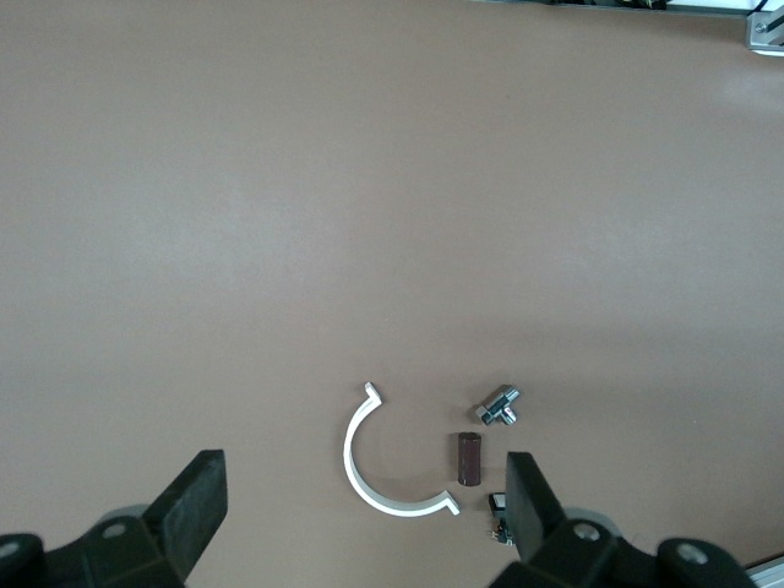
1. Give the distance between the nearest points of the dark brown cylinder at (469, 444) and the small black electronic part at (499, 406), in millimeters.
16
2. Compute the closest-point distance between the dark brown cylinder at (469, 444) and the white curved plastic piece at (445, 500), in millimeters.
19
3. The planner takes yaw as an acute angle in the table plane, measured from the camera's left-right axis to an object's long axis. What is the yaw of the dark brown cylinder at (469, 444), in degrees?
90
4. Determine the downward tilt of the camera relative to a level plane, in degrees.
88
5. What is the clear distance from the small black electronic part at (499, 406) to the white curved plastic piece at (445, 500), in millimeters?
93
